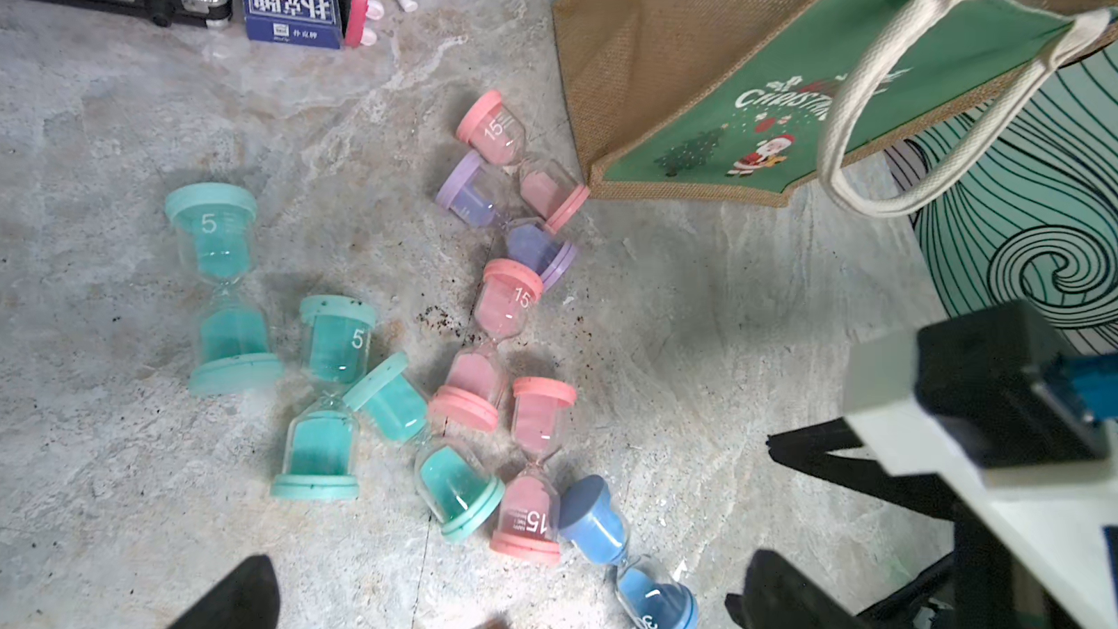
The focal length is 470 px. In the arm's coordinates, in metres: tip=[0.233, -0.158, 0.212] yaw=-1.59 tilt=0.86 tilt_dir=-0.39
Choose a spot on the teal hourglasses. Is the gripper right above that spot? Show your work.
Teal hourglasses: pixel (228, 295)
Where the gripper would land: (373, 502)
Offset right in the picture ~ -0.089 m
Offset up in the picture ~ 0.102 m
Picture right, in the arm's axes = (cos(yaw), sin(yaw)) = (cos(-1.59), sin(-1.59)) = (-0.019, -1.000)
Picture up, in the arm's axes = (-sin(yaw), cos(yaw)) = (1.000, -0.019)
Move = offset right * picture right + offset up * picture up = -0.089 * (-0.019, -1.000) + 0.102 * (1.000, -0.019) = (0.104, 0.087) m
New position = tip + move = (0.233, -0.158) + (0.104, 0.087) = (0.337, -0.071) m
Distance to move = sqrt(0.104**2 + 0.087**2) = 0.136 m
Lined up (within 0.02 m)? 0.136 >= 0.02, so no
